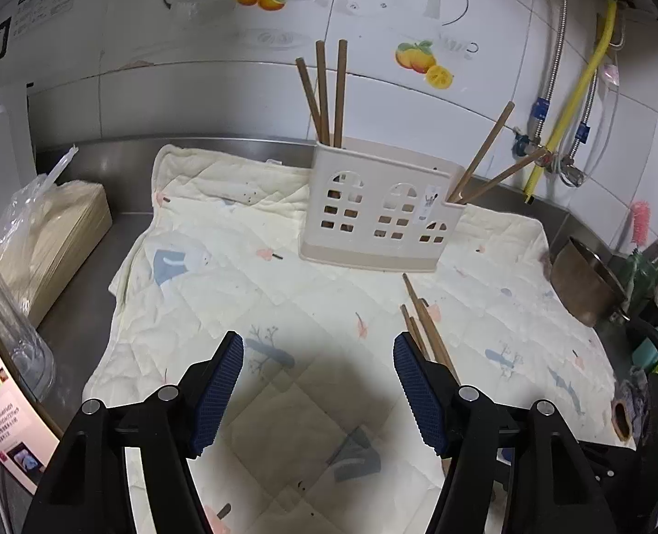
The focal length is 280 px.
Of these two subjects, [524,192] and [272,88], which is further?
[524,192]

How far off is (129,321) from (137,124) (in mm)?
291

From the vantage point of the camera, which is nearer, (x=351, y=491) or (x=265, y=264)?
(x=351, y=491)

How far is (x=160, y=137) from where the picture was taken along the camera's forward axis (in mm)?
312

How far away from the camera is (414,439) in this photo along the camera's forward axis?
19.3 cm

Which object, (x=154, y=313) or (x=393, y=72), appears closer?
(x=154, y=313)

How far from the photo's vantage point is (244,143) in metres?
0.337

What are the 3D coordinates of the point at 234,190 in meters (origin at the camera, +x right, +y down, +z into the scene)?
(-0.125, -0.102, 0.352)

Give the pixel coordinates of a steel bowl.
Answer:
(588,280)

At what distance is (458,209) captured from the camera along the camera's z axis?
31.6cm

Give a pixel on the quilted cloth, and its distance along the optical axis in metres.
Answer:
(233, 289), 0.281 metres

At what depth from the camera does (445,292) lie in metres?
0.346

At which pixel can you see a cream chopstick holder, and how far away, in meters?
[376,215], 0.307 meters

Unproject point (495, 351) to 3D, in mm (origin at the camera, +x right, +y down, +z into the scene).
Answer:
(194, 98, 280)

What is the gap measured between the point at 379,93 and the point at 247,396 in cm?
39.7

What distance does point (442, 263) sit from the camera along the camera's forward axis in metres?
0.401

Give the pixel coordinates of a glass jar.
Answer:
[25, 335]

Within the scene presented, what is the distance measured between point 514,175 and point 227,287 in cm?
53.9

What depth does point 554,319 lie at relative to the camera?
1.135ft

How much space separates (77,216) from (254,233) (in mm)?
242

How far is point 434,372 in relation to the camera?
8.9 centimetres
